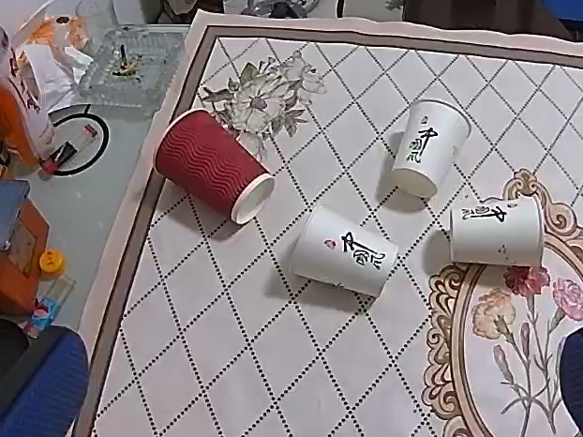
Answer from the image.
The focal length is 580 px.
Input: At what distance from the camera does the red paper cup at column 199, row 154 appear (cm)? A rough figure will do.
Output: It's roughly 57 cm from the lens.
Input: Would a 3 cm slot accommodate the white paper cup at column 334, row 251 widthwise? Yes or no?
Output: no
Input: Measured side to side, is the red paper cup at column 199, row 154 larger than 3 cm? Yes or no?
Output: yes
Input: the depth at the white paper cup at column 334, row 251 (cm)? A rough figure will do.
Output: I'd estimate 52 cm.
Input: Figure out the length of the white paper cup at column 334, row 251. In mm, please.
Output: Around 91 mm long.
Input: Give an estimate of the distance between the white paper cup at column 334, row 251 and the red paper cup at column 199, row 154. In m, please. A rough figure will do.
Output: Around 0.17 m, point to point.
